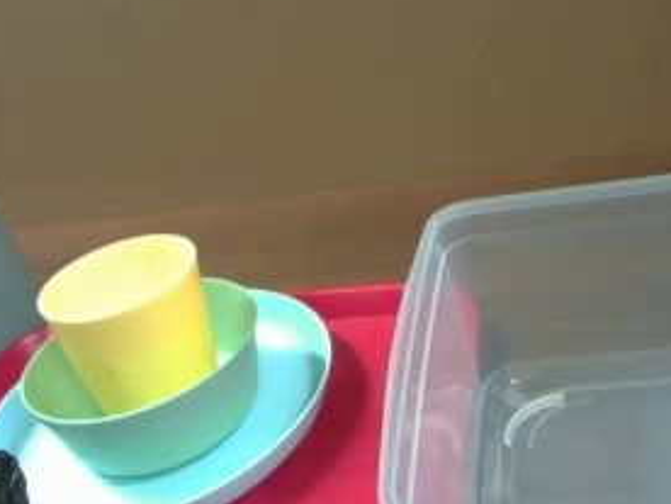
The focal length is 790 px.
distance from camera to the point at (8, 47)?
Answer: The camera is 25.7in from the point at (8, 47).
What's the straight distance from the point at (402, 332) over to the point at (40, 332)?
Answer: It's about 13.2in.
Taking the point at (402, 332) as the closer one, how much farther is the point at (76, 59)?
Answer: By about 14.8in.
Tell me which of the point at (178, 334) and the point at (40, 332) sits nearer to the lens.
Answer: Going with the point at (178, 334).
